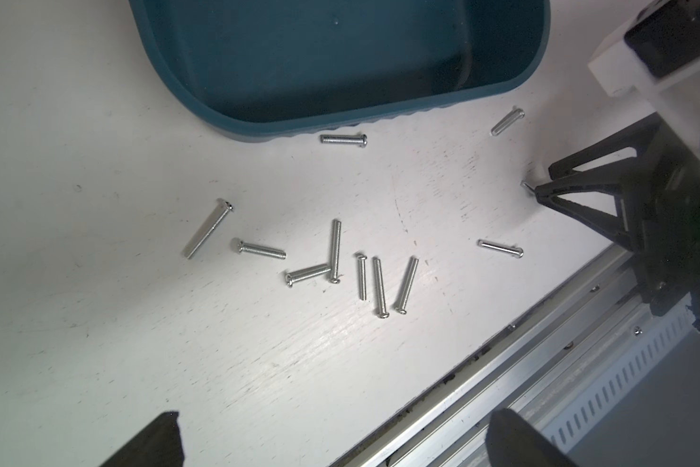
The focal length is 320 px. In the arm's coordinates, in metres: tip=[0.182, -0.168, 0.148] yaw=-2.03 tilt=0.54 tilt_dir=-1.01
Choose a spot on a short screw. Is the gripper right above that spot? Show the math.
Short screw: at (377, 263)
Where the gripper would land: (280, 317)
Error right in the image ≈ 0.074 m
Error up in the image ≈ 0.035 m
Image right, in the arm's axes = (cos(yaw), sin(yaw)) = (cos(-2.03), sin(-2.03)) = (-0.443, -0.896)
Image up, in the arm's axes = (-sin(yaw), cos(yaw)) = (0.896, -0.443)
Move = error right × image right + error up × image up = 0.074 × (-0.443, -0.896) + 0.035 × (0.896, -0.443) = (-0.001, -0.082) m
Target = tip + move = (0.182, -0.168) + (-0.001, -0.082) = (0.181, -0.250) m
Distance to move = √((-0.001)² + (-0.082)²) = 0.082 m
Lined up (within 0.02 m)? 0.082 ≥ 0.02, so no
